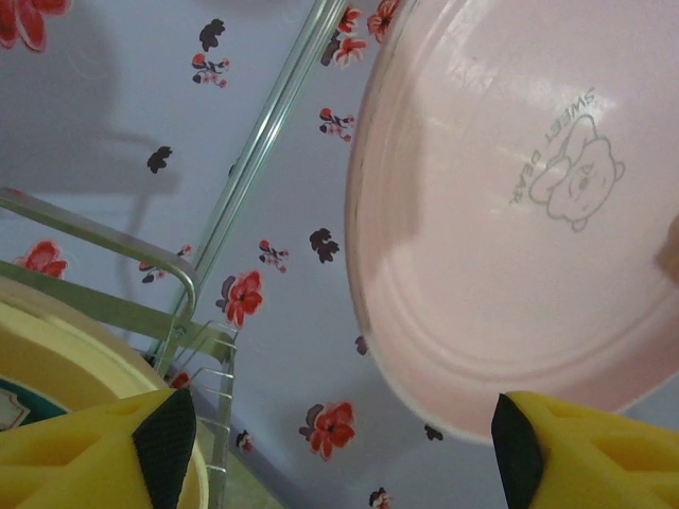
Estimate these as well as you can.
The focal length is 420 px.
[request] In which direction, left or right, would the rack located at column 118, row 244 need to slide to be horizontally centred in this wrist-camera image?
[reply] Right.
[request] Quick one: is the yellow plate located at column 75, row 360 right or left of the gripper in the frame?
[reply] Left.
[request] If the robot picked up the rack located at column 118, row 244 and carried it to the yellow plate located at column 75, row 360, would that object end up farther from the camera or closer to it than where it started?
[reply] Closer.
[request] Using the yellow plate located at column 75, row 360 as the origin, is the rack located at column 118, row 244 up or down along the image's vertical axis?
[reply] Up.
